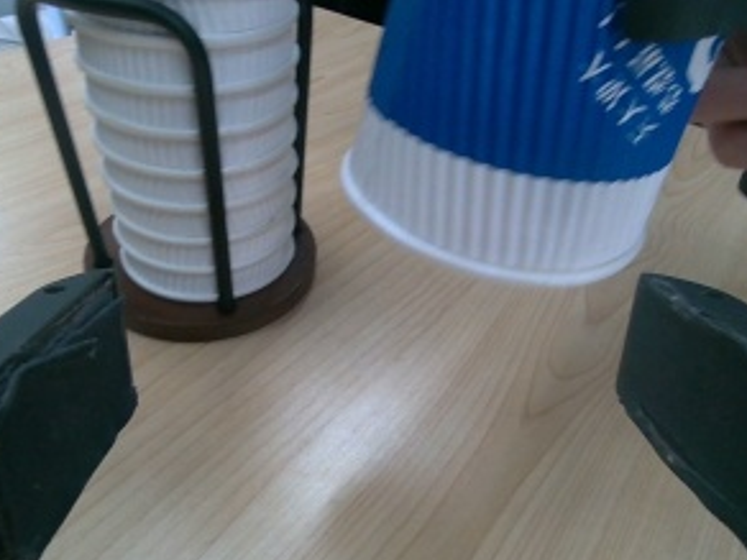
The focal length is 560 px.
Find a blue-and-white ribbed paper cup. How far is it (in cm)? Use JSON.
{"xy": [507, 159], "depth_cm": 10.4}
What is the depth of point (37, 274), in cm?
25.6
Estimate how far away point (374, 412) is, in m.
0.21
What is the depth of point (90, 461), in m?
0.08
